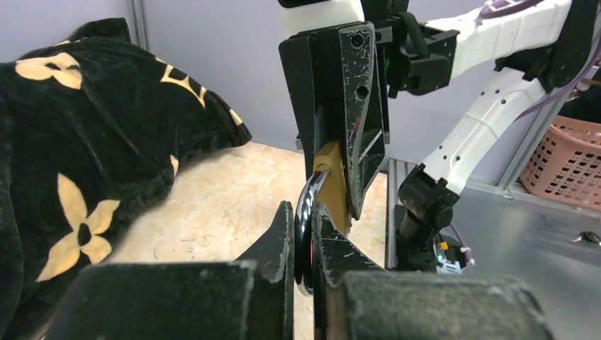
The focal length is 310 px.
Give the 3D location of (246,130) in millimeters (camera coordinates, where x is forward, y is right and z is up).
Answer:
(725, -140, 93)

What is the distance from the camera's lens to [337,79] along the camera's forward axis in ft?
0.67

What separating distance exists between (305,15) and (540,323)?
0.21m

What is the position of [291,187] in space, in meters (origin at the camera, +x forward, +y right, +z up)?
(0.679, -0.031, -0.038)

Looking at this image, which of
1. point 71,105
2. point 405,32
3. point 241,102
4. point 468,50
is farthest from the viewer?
point 241,102

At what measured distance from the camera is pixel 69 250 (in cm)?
39.2

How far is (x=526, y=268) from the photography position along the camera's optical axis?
56.3cm

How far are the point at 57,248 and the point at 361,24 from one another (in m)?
0.43

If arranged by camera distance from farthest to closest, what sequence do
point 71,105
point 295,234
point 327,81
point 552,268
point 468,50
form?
point 552,268 > point 71,105 > point 468,50 > point 327,81 > point 295,234

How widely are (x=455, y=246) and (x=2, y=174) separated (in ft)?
2.23

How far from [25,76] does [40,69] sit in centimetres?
2.8

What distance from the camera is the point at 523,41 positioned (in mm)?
366

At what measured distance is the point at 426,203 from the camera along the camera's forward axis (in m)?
0.48

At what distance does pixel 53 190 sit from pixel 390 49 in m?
0.43

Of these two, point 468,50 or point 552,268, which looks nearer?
point 468,50

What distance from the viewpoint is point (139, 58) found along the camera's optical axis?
60.5cm

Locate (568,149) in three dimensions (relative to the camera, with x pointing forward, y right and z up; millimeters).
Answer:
(691, 601, 48)

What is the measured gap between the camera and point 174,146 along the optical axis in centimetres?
60.7

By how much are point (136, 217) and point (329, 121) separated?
459mm

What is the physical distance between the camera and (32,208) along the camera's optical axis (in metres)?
0.35

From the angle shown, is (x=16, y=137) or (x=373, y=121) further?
(x=16, y=137)

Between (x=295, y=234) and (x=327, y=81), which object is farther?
(x=327, y=81)

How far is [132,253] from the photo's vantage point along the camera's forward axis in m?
0.47
